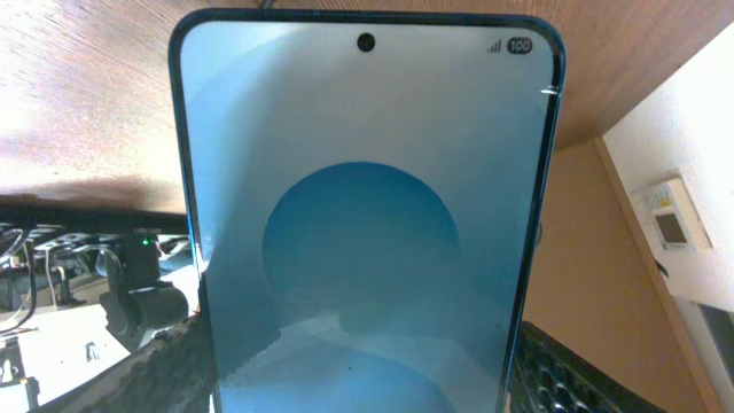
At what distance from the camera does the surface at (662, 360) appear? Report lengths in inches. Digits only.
29.5
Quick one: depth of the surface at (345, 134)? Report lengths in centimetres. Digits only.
7.4
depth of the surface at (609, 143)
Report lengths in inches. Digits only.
31.9
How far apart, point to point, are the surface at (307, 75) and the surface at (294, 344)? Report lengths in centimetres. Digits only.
6.1
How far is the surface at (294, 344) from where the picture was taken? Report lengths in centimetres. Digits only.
8.9
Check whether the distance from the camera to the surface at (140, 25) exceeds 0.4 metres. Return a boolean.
False
